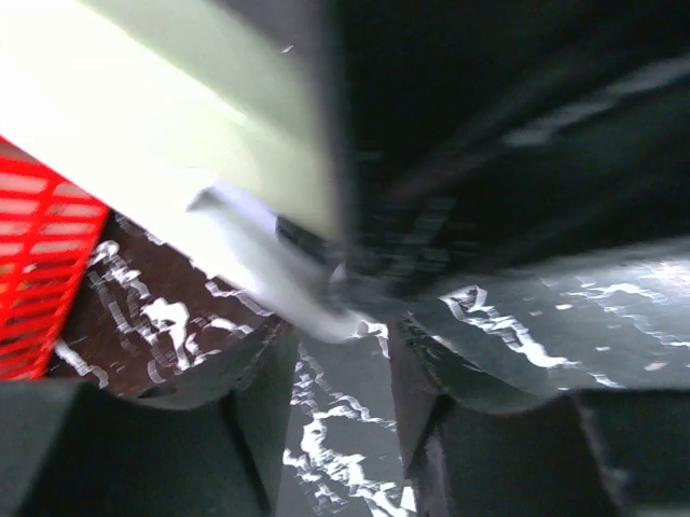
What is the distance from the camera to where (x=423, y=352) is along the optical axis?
0.328 ft

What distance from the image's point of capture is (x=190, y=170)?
8.1cm

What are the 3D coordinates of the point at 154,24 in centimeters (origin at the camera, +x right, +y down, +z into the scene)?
(-3.1, -3.8, 6.6)

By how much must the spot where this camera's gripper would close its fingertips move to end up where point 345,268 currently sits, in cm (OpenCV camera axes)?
(0.2, -1.8, -6.6)

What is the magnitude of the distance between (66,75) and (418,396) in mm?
97

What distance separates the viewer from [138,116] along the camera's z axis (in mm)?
75

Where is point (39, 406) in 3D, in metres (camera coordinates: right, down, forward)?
(-0.024, 0.011, 0.033)

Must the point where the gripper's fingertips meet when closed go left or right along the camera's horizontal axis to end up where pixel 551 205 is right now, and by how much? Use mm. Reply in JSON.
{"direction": "right", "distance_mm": 29}

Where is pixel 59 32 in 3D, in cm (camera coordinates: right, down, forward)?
(-4.6, -3.7, 6.7)

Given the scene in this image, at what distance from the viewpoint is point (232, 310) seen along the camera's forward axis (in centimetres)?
29.9

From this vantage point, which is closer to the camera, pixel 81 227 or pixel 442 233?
pixel 442 233

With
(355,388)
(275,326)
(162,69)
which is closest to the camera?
(162,69)

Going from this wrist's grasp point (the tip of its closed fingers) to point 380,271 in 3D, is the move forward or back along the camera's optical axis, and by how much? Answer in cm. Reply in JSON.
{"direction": "back", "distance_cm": 6.9}

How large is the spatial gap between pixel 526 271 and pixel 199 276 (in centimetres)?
27.5

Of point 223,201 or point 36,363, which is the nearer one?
point 223,201

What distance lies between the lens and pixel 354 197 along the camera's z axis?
67 mm

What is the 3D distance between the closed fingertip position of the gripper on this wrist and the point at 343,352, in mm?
132

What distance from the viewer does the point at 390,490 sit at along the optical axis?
26.9 cm

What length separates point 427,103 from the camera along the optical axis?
0.049m

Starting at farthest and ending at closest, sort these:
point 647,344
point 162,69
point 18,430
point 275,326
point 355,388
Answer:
point 355,388 → point 647,344 → point 275,326 → point 162,69 → point 18,430

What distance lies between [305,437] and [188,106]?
26.0cm

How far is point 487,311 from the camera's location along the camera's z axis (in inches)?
9.75

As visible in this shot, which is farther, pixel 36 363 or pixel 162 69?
pixel 36 363

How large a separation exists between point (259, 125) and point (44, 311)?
326mm

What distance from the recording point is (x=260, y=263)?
3.67 inches

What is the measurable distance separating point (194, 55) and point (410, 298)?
0.193 feet
